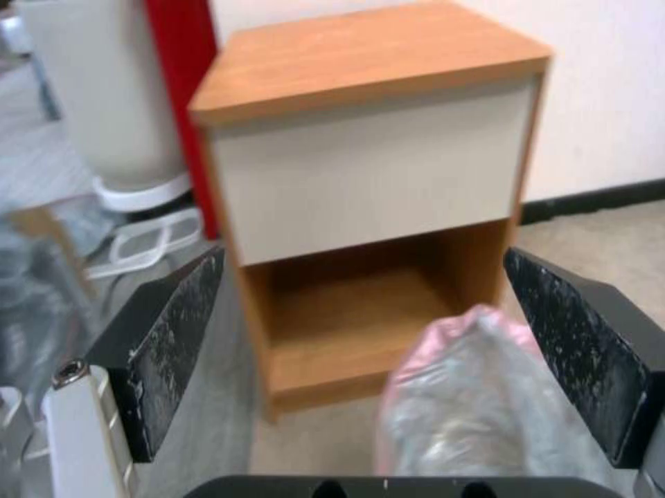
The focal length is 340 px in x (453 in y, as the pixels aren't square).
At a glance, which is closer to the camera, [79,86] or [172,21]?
[172,21]

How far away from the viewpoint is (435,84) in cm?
34.9

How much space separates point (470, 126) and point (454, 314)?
33.3 centimetres

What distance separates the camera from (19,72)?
2.59m

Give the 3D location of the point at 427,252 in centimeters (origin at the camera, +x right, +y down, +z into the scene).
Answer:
(21.5, 0.8, 75.7)

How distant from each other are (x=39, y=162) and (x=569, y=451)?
1935 mm

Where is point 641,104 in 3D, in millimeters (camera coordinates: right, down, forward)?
(740, -256, 800)

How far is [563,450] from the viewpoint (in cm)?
24.6

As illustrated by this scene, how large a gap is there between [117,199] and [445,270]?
922mm

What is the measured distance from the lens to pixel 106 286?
34.46 inches

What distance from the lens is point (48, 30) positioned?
0.78m

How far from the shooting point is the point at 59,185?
51.62 inches

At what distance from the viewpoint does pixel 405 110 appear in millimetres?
368

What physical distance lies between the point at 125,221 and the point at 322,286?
69.9 centimetres

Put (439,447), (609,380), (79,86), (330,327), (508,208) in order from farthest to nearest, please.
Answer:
(79,86) > (330,327) > (508,208) > (439,447) > (609,380)

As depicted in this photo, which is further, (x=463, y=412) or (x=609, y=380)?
(x=463, y=412)

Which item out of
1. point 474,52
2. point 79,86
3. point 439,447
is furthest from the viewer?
point 79,86

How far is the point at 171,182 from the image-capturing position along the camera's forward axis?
40.23 inches

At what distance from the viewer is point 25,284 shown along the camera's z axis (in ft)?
1.97

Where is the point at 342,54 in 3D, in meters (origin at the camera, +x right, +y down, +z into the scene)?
(0.014, -0.184, 0.427)

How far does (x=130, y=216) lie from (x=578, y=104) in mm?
1232

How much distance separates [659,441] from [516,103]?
1.196ft

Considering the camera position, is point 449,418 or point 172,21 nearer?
point 449,418
